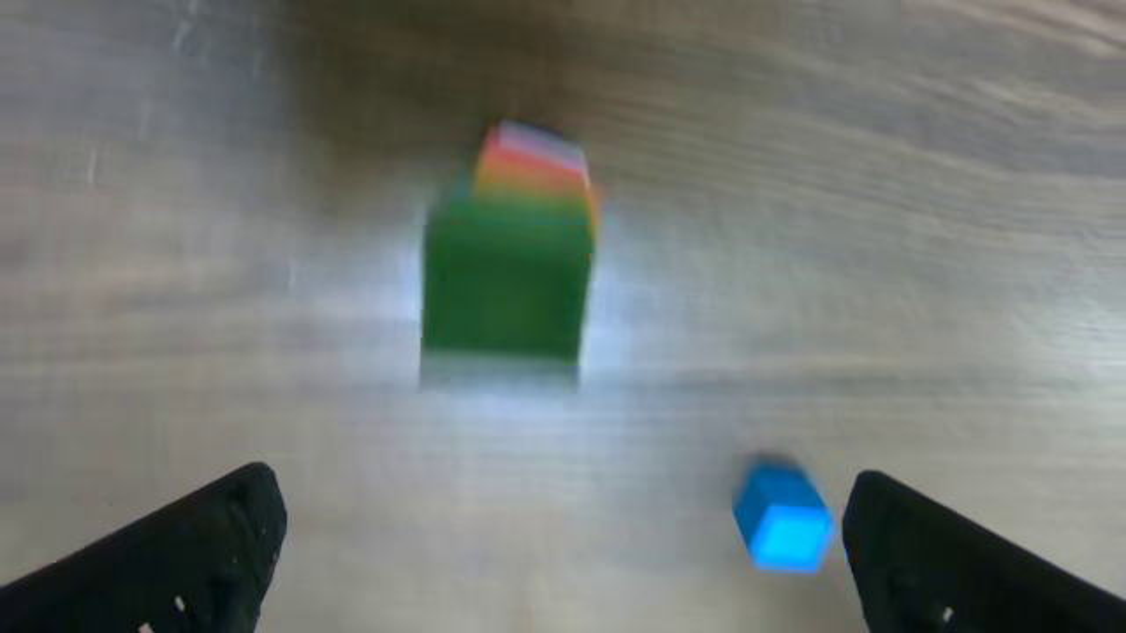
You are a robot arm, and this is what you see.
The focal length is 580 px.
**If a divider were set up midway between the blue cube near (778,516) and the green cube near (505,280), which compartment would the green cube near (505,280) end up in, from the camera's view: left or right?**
left

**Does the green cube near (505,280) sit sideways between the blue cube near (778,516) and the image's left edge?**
yes

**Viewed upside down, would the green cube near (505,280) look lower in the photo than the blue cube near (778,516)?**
yes

